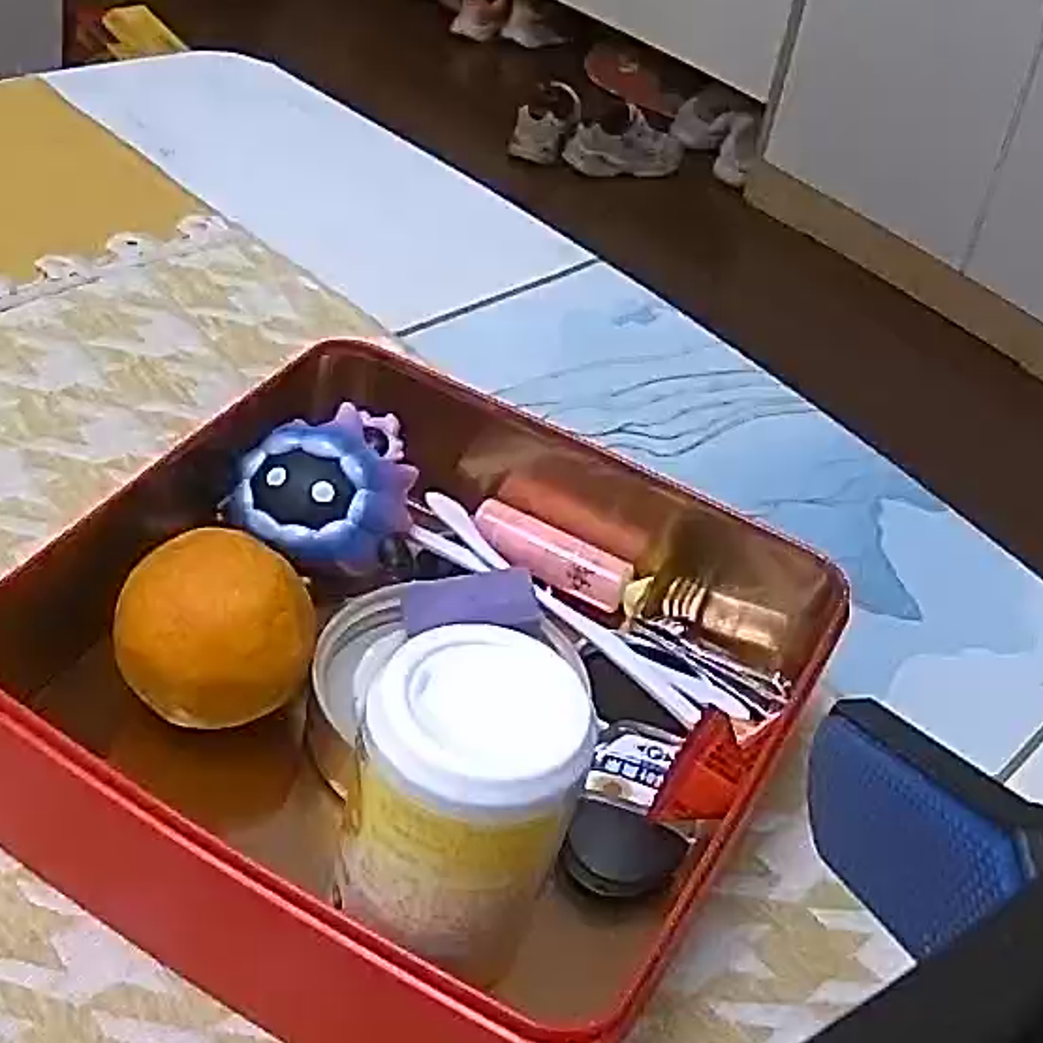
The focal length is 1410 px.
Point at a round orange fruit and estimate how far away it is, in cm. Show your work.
Position in the image: (215, 622)
Edges: (122, 675), (303, 584)
Apparent size = sqrt((303 - 122)^2 + (675 - 584)^2) = 203 px
Actual size ≈ 5.3 cm
Distance from the camera = focal length * actual size / apparent size = 1410 * 5.3 / 203 = 36.8 cm
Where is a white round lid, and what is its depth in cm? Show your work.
Position in the image: (476, 716)
Edges: (365, 696), (593, 742)
Apparent size = sqrt((593 - 365)^2 + (742 - 696)^2) = 233 px
Actual size ≈ 4.4 cm
Distance from the camera = focal length * actual size / apparent size = 1410 * 4.4 / 233 = 26.6 cm
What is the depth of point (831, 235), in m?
2.228
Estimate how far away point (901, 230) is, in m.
2.119
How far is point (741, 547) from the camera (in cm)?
40.3
